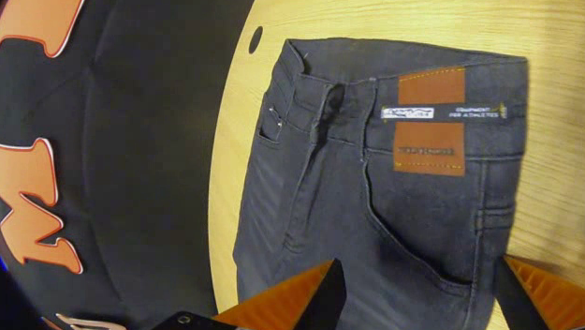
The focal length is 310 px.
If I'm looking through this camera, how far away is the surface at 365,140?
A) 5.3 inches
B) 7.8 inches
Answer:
B
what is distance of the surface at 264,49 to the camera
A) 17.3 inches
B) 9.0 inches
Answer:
A
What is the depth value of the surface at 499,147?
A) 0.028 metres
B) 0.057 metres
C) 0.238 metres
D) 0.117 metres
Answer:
D
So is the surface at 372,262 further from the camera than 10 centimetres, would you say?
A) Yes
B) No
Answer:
A
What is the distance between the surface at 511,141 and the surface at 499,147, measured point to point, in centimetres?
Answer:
0.7 centimetres.
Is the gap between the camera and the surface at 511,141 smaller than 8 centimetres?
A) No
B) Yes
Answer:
A
